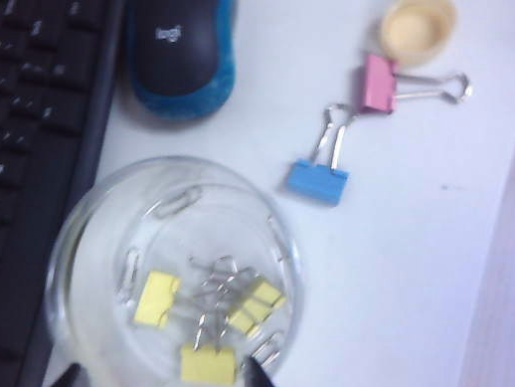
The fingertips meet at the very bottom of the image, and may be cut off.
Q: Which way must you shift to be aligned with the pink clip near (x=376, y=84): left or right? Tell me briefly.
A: Hmm, right.
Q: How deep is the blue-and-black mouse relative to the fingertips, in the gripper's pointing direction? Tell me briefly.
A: Still 15.5 centimetres.
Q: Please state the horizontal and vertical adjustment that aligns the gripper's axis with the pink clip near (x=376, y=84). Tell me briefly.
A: Go 8.6 centimetres right and 2.1 centimetres up.
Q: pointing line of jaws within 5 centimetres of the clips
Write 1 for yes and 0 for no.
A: 0
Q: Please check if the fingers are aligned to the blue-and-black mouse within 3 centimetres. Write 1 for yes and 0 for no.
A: 0
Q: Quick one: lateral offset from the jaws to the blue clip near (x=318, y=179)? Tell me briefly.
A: Estimate: 6.0 centimetres right.
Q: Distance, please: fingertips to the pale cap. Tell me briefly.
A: Around 19.9 centimetres, I'd say.
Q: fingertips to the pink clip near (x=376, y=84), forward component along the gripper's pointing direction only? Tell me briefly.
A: Still 14.7 centimetres.
